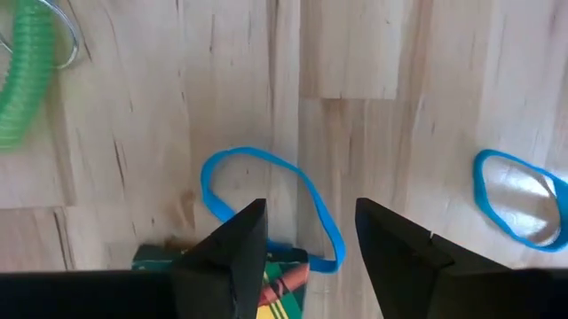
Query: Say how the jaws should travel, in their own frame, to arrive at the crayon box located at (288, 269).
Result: 11 millimetres to the left, then 35 millimetres down, then 5 millimetres forward
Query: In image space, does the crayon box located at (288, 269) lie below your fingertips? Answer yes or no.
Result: yes
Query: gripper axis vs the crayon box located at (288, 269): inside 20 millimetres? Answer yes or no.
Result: no
